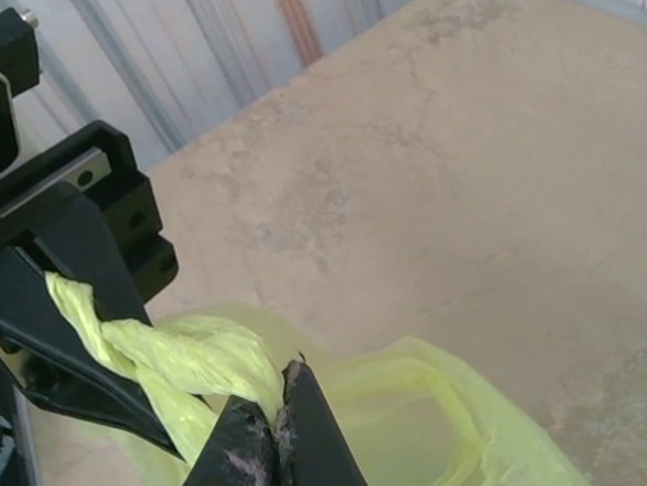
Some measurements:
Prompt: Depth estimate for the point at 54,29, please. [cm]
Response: 63.0 cm

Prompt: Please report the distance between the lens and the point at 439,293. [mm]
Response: 498 mm

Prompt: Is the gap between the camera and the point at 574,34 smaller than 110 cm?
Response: Yes

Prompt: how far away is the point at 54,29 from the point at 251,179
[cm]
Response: 28.0 cm

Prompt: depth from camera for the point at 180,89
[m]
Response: 0.753 m

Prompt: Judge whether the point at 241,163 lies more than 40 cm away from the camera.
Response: Yes

